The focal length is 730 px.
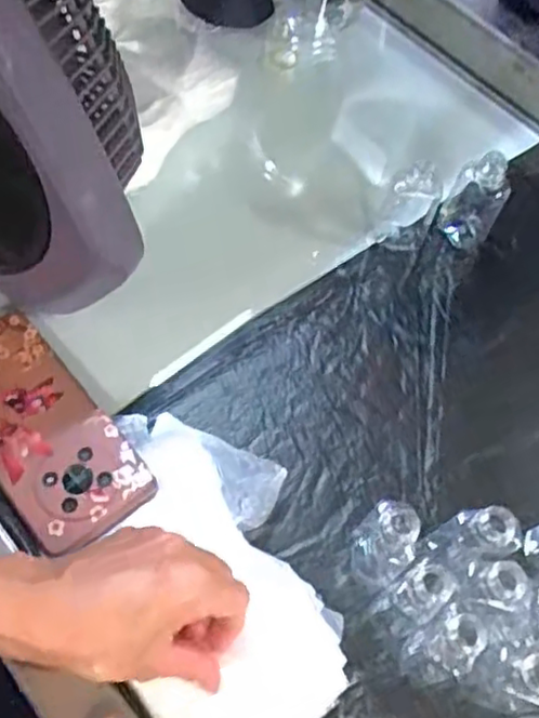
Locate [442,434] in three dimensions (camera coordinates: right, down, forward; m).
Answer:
(0.115, 0.051, 0.497)

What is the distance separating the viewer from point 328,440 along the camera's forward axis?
0.482m

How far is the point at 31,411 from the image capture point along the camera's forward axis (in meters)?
0.455

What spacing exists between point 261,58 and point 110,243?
0.763ft

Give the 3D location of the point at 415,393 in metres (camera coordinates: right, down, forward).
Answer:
(0.100, 0.024, 0.510)

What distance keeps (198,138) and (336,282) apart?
176 millimetres

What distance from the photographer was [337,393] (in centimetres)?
50.0

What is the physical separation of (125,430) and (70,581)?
5.42 inches

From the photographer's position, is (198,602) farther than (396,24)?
No

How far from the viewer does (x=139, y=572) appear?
0.344m

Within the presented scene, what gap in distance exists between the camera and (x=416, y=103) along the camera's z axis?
77.4 centimetres

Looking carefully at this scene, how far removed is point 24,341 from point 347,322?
0.741 ft

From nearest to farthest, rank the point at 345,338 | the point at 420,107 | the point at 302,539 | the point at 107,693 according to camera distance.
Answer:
the point at 107,693, the point at 302,539, the point at 345,338, the point at 420,107

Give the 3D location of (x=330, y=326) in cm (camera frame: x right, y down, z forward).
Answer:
(4.3, -2.3, 52.3)

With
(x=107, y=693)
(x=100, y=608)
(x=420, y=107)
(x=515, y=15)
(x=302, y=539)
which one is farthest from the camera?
(x=420, y=107)

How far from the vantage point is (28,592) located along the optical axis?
33.0 centimetres

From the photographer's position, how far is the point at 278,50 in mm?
635

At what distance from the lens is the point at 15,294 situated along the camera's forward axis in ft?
1.640

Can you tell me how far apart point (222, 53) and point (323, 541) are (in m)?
0.400

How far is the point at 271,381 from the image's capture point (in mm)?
496

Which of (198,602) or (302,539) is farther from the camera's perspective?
(302,539)

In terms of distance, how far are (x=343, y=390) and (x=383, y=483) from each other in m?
0.069

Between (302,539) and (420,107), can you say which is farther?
(420,107)
